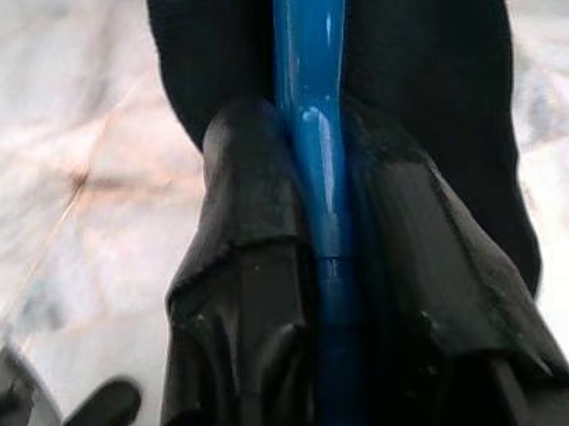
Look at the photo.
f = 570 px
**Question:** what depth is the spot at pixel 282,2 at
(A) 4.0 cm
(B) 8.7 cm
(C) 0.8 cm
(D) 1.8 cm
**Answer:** B

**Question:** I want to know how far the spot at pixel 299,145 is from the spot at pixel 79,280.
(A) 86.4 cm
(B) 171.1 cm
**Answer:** A

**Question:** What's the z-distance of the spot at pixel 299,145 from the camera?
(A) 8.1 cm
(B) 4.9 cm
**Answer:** A

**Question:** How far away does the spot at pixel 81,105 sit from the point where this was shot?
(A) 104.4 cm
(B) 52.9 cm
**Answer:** A

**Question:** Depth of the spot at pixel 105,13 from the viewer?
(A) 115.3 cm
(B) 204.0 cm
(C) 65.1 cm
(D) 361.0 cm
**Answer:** A

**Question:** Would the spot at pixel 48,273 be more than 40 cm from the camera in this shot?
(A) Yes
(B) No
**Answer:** A

